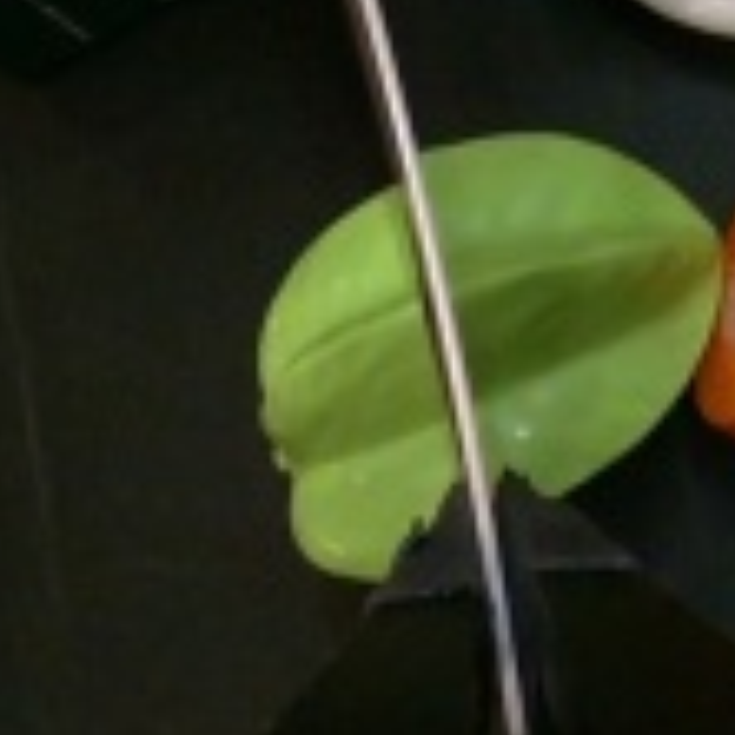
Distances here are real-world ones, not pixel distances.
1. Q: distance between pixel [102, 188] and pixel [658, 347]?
13.0cm
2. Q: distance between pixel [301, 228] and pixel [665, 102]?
7.3cm
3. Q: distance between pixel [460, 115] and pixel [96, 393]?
9.0cm
